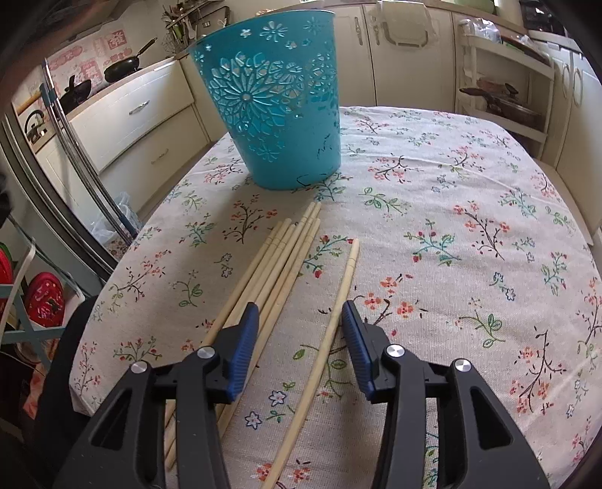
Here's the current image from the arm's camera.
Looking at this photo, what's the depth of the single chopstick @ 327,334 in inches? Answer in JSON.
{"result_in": 4.7}

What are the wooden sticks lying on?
A floral tablecloth

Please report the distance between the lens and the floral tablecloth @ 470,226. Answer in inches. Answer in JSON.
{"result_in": 5.6}

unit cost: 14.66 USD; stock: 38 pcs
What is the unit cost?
14.66 USD

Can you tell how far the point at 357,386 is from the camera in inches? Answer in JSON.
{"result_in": 3.9}

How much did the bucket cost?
Can't tell from the photo

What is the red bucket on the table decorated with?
The bucket is blue, not red, and it has a flower pattern.

